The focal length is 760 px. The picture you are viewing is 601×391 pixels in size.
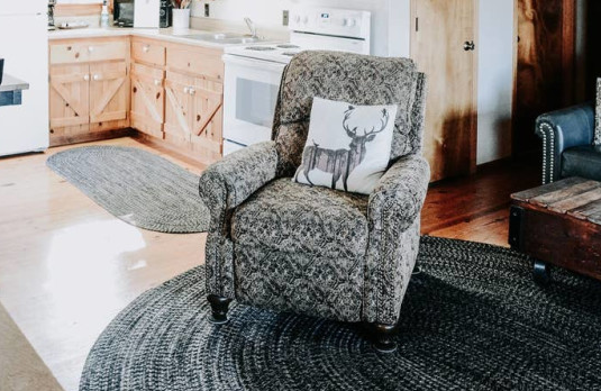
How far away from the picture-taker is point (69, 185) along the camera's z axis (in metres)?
5.02

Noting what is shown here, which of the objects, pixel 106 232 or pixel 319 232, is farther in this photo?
pixel 106 232

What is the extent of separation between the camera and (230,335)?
9.59 ft

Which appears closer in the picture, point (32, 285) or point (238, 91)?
point (32, 285)

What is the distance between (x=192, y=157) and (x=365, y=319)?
325cm

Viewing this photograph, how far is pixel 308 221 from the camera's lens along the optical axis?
275 cm

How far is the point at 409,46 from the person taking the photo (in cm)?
478

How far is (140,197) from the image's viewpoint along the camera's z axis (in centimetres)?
476

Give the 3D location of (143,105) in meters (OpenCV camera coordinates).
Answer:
(-1.29, -0.74, 6.25)

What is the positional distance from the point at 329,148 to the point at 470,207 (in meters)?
1.76

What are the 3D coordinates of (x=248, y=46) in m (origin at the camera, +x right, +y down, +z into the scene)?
(-0.35, -1.01, 5.17)

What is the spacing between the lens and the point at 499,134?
5.58m

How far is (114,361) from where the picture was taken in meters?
2.71

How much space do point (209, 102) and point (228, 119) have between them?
0.31m

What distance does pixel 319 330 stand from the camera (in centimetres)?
296

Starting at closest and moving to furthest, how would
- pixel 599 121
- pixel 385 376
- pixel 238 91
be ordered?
pixel 385 376 → pixel 599 121 → pixel 238 91

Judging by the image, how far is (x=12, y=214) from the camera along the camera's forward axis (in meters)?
4.43

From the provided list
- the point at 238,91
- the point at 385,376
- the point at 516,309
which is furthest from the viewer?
the point at 238,91

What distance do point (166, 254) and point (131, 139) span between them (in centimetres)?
283

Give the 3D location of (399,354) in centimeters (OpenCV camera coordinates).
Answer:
(36, 57, 278)

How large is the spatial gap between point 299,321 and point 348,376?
0.46 meters

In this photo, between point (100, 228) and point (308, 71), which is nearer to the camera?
point (308, 71)

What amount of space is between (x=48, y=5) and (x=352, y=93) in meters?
3.98
